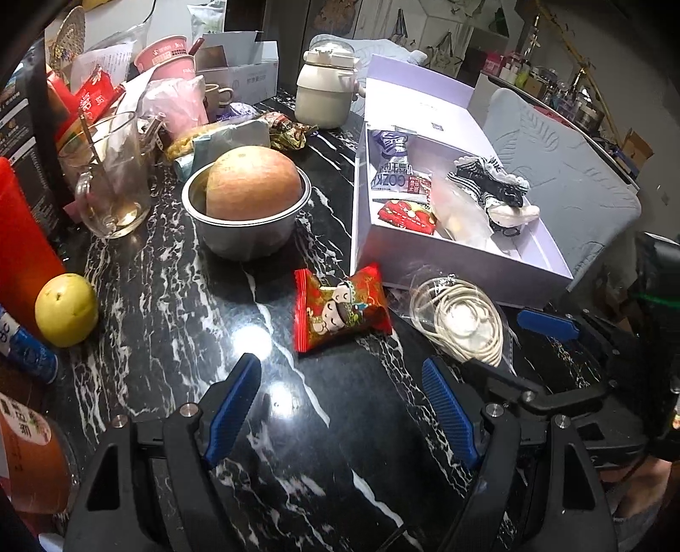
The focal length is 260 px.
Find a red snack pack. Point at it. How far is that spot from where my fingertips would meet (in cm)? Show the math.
Where the fingertips would meet: at (338, 355), depth ≈ 13.1 cm
Red snack pack: at (350, 307), depth ≈ 15.8 cm
Forward = object depth - fingertip depth = 15.8 - 13.1 = 2.7 cm
Right of the fingertips ≈ 0.7 cm
Down from the fingertips ≈ -2.2 cm
Total distance = √(forward² + right² + down²) = √(2.7² + 0.7² + (-2.2)²) = 3.6 cm
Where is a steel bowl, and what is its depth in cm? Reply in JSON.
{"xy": [234, 240], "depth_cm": 16.4}
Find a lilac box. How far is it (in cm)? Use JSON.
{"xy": [407, 96], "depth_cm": 36.5}
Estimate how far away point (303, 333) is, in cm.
15.8
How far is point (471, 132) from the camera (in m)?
0.34
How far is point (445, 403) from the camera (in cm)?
8.5
